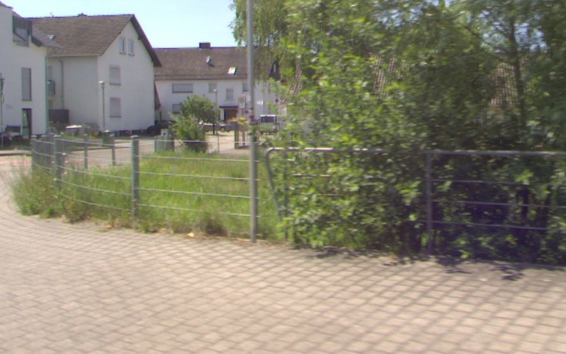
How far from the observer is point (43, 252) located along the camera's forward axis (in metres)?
7.24

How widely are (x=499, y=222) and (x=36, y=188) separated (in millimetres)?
7352

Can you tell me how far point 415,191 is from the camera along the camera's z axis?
5827 millimetres

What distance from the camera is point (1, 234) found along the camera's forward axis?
8.51 m

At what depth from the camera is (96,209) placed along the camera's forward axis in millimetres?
9303

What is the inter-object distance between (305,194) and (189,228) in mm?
1526

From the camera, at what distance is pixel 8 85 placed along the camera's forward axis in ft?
144

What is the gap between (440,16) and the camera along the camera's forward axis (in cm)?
711

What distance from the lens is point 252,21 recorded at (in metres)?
26.4

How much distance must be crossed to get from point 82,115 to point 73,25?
9292 millimetres

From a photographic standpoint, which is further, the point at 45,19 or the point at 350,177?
the point at 45,19

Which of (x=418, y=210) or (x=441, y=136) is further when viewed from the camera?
(x=418, y=210)

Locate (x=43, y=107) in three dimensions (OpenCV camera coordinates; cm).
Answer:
(-1743, -506, 5010)

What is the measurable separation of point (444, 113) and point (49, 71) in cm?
5719

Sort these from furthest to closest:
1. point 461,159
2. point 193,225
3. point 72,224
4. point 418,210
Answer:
point 72,224
point 193,225
point 418,210
point 461,159

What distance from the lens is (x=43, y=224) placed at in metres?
9.26

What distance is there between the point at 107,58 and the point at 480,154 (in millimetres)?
55665

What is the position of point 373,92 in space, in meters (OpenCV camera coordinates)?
(1.05, -0.94, 7.27)

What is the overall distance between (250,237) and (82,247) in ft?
5.88

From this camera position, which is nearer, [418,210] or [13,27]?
[418,210]

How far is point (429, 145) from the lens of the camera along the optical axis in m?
6.44

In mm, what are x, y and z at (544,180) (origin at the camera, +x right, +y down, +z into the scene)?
(2586, 41, 6051)

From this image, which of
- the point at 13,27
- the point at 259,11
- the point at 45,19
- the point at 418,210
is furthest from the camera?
the point at 45,19
